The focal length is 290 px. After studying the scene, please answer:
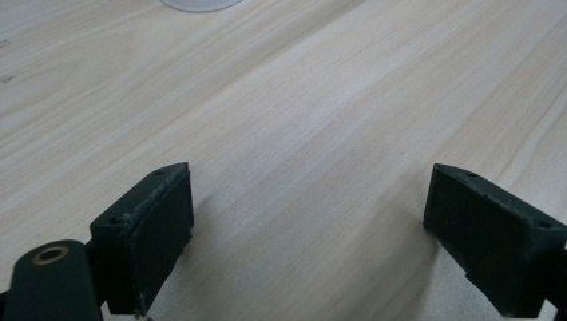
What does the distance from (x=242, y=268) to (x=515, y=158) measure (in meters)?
0.123

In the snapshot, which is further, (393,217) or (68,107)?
(68,107)

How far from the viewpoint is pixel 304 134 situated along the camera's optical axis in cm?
12.9

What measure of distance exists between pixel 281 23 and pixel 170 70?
65 mm

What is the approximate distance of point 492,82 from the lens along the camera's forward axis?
0.142m

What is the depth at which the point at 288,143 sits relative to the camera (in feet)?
0.418

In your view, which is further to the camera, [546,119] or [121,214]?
[546,119]

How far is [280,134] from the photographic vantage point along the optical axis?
12.9 cm

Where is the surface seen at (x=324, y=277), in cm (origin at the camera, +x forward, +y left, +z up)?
(10.4, -1.5, -4.2)

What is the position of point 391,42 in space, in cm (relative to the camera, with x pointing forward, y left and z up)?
(15.4, -5.7, 6.3)

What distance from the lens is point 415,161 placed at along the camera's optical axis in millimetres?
123

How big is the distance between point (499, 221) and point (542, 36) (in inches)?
5.86

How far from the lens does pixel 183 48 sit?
0.499 ft

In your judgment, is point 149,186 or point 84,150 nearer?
point 149,186

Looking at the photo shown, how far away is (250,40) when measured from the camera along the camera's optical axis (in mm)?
155

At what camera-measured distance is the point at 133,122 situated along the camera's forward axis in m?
0.132

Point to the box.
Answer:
(201, 4)

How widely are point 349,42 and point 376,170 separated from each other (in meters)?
0.075
